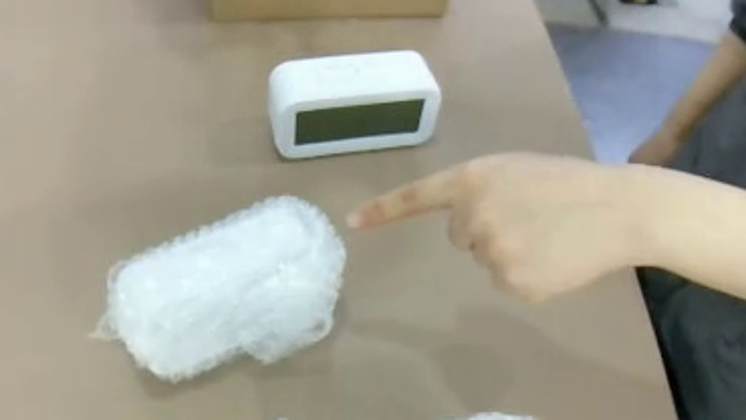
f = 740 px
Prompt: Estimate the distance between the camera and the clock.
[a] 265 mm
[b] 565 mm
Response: b

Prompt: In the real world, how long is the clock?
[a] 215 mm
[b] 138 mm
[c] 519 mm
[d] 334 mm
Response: b

